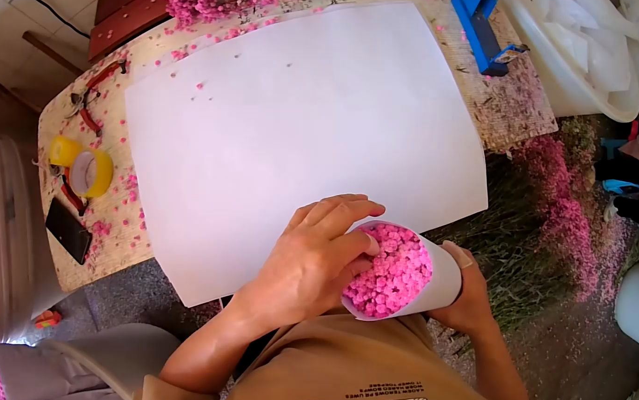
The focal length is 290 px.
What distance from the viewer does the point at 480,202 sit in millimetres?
483

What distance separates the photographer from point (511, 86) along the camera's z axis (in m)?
0.485

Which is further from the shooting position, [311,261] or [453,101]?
[453,101]

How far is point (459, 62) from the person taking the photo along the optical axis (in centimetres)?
47.9

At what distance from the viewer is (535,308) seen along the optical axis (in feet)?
3.274

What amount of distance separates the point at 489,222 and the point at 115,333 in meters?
1.526

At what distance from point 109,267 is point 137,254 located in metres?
0.087

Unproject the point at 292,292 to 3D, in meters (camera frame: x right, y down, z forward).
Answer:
(-0.024, 0.080, 0.239)

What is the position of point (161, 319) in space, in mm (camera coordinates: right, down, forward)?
(-715, 514, 1057)

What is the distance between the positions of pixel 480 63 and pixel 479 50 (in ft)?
0.089

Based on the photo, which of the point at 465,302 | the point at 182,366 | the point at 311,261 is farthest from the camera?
the point at 465,302

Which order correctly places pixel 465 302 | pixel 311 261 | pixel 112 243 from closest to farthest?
1. pixel 311 261
2. pixel 465 302
3. pixel 112 243

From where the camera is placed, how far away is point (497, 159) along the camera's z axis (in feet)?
3.253

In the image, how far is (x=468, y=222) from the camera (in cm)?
101.3

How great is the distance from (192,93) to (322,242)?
1.225 feet

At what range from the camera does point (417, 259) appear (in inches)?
10.88

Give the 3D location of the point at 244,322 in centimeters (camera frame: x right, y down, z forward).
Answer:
(-7.2, 11.5, 24.8)

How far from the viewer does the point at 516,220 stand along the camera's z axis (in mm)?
998

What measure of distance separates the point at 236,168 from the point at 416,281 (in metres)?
0.316

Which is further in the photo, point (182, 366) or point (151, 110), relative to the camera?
point (151, 110)

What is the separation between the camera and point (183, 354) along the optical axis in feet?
0.907

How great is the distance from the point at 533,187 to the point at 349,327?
3.596 feet
